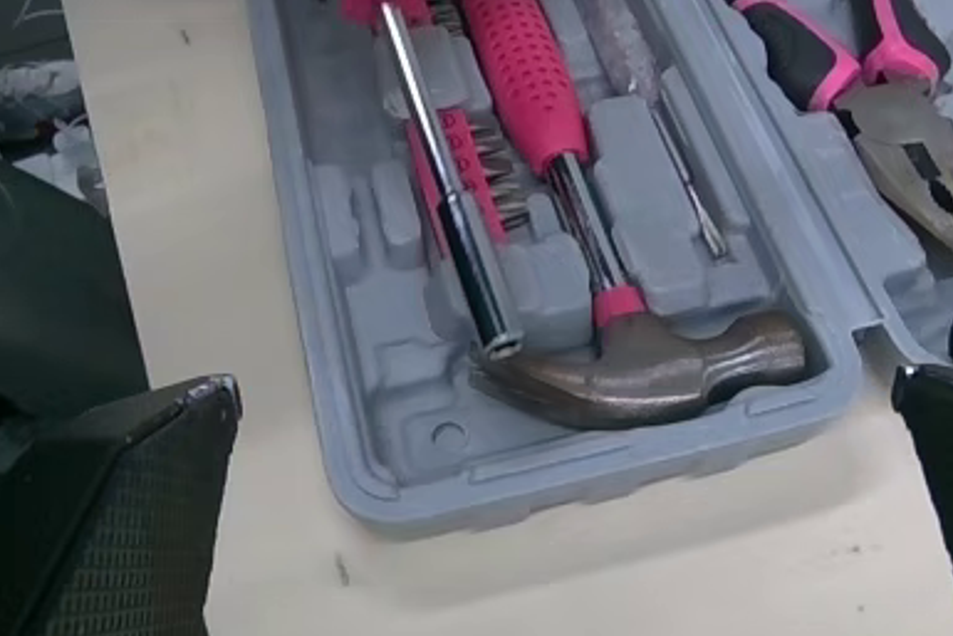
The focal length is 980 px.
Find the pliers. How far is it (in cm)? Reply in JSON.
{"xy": [912, 152], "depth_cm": 25.2}
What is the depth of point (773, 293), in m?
0.235
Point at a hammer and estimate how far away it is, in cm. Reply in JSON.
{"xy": [649, 374], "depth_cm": 21.9}
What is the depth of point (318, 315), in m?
0.232
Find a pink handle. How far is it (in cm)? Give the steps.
Position in the image: (516, 48)
Opposite edges: (479, 52), (548, 25)
Span in pixels = √((548 − 479)² + (52 − 25)²) = 74 px
Real span ≈ 2.2 cm
Depth = focal length × real span / span in pixels = 980 × 2.2 / 74 = 29.1 cm
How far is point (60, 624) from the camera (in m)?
0.062
